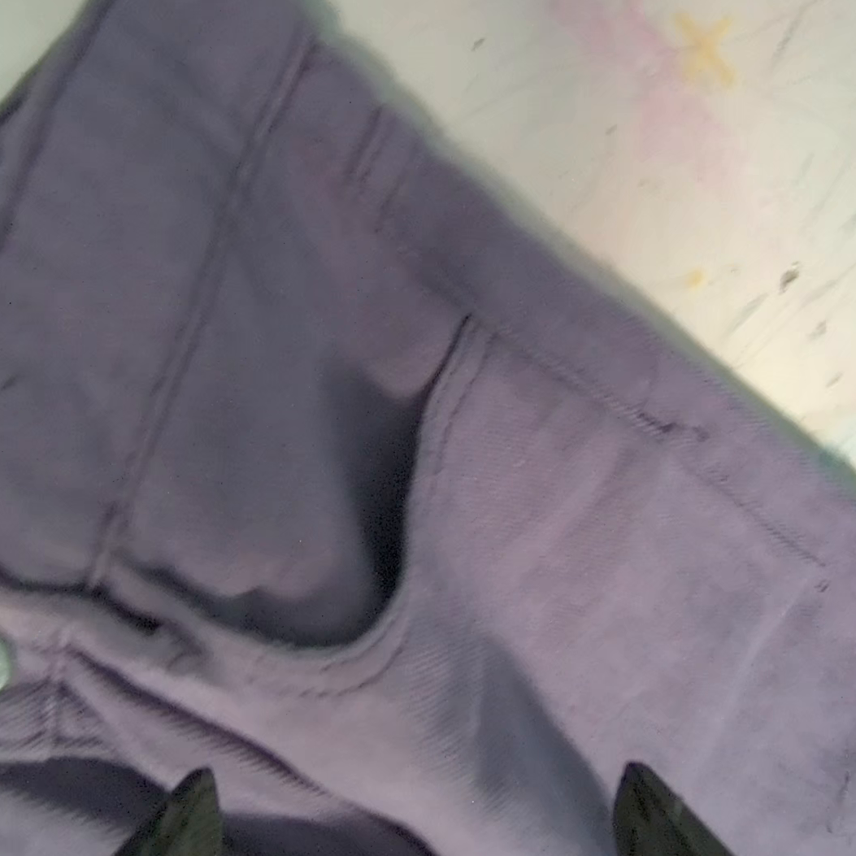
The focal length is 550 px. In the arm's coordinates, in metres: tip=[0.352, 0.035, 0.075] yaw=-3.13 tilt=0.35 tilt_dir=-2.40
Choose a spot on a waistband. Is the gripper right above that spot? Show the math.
Waistband: at (35, 280)
Going straight down, the gripper lands at: (351, 600)
Offset right in the picture ~ -0.063 m
Offset up in the picture ~ 0.080 m
Picture right, in the arm's axes = (cos(yaw), sin(yaw)) = (cos(-3.13), sin(-3.13)) = (-1.000, -0.012)
Picture up, in the arm's axes = (-sin(yaw), cos(yaw)) = (0.012, -1.000)
Move = offset right * picture right + offset up * picture up = -0.063 * (-1.000, -0.012) + 0.080 * (0.012, -1.000) = (0.064, -0.079) m
New position = tip + move = (0.352, 0.035) + (0.064, -0.079) = (0.416, -0.044) m
Distance to move = sqrt(0.064**2 + (-0.079)**2) = 0.102 m
Lined up (within 0.02 m)? 0.102 >= 0.02, so no
